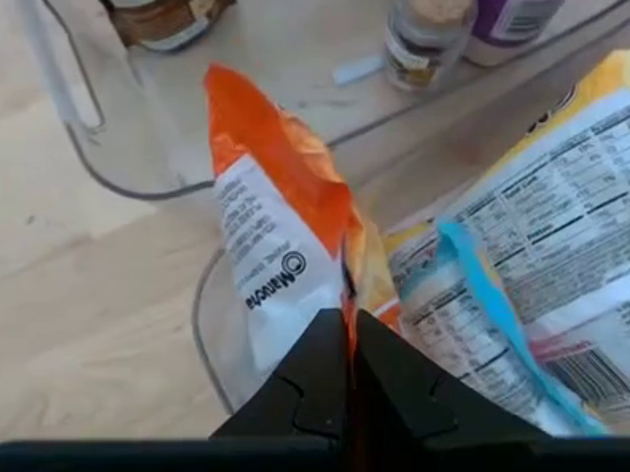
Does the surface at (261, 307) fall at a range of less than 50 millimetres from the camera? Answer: no
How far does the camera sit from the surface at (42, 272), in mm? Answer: 282
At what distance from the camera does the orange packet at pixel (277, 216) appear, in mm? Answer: 112
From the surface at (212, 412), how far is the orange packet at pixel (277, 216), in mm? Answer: 186
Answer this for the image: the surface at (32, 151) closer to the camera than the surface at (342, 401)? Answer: no
